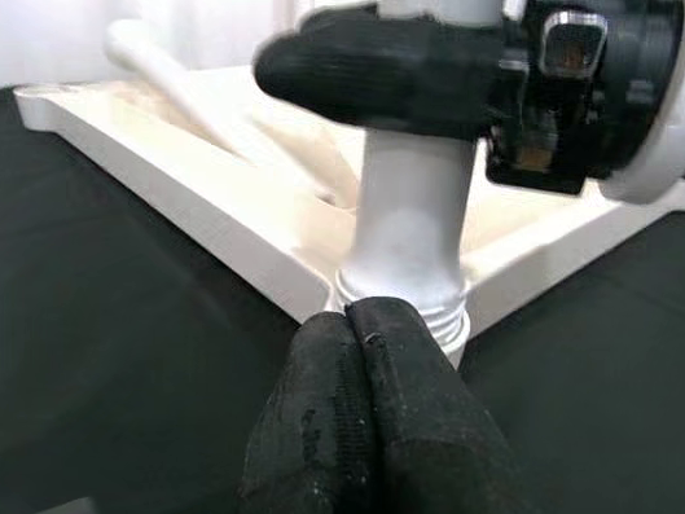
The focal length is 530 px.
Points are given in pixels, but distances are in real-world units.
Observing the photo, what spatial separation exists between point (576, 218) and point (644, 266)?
0.088 metres

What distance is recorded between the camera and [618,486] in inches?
7.84

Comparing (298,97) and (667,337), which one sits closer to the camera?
(298,97)

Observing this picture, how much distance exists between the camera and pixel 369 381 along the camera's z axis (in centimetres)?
7.2

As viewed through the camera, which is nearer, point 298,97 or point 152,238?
point 298,97

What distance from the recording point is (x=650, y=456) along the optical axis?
213 mm

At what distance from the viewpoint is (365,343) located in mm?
78

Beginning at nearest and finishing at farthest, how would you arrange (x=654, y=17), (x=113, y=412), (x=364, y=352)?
1. (x=364, y=352)
2. (x=654, y=17)
3. (x=113, y=412)

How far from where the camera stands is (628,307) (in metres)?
0.300

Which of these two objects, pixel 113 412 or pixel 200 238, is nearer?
pixel 113 412

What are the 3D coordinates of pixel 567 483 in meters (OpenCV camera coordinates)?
(0.083, 0.084, 0.198)

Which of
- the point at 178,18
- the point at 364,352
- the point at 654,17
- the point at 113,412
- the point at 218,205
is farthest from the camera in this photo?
the point at 178,18

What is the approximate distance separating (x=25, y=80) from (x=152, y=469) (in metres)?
0.603

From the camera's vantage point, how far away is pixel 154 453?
7.71 inches

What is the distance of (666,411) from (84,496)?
23.7cm

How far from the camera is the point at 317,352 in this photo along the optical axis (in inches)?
2.94

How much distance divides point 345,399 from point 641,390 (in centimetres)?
22.8

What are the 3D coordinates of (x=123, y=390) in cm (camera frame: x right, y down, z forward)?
(-9.3, 5.7, 22.1)

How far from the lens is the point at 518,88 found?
0.432 feet

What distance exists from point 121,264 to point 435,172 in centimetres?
21.1

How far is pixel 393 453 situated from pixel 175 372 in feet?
0.626

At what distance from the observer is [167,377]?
0.229m

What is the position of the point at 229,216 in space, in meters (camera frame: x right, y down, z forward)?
(-0.058, -0.020, 0.270)
